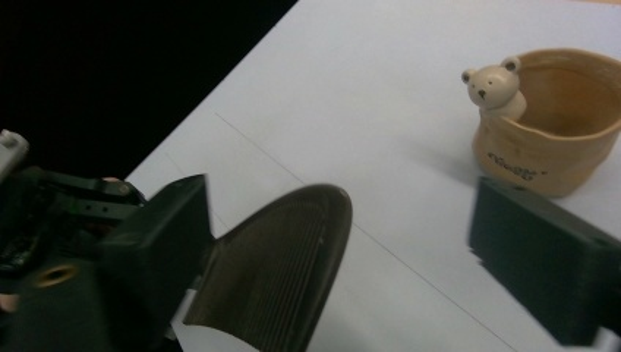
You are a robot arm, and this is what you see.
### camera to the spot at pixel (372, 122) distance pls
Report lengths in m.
0.341 m

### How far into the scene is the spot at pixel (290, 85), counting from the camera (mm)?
432 mm

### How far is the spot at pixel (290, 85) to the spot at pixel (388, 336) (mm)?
322 mm

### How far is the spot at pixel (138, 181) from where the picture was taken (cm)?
48.0 cm

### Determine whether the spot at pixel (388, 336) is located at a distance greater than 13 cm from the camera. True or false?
True

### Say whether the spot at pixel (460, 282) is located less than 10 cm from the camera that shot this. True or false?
False

